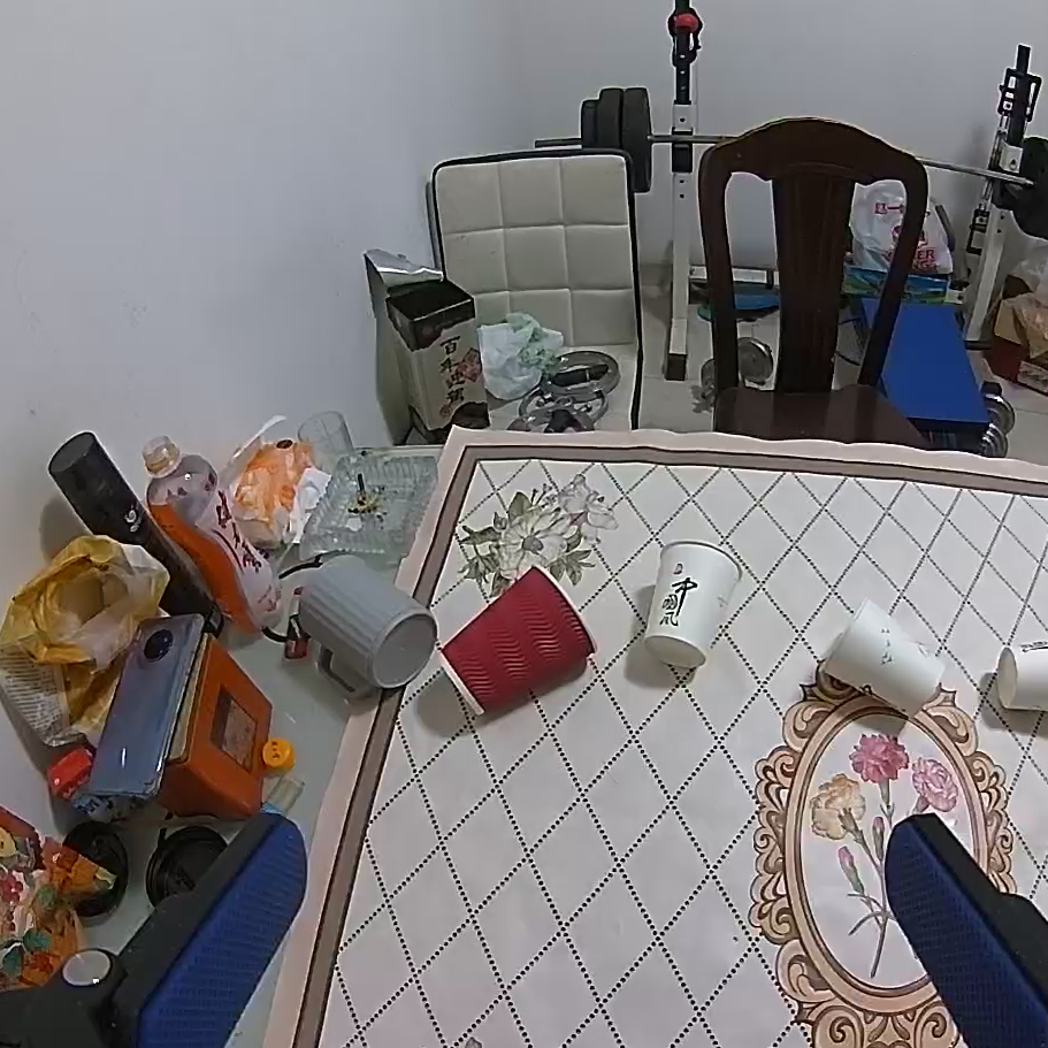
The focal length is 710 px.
Question: Does the red cup located at (530, 637) have a width larger than 10 centimeters? Write 1 for yes and 0 for no.
Answer: 0

Question: I need the length of the red cup located at (530, 637). In cm, please.
Answer: 11.0 centimeters.

Question: Along the viewing direction, how far away is the grey cylinder located at (370, 633)? In cm, please.
Answer: 56.0 centimeters.

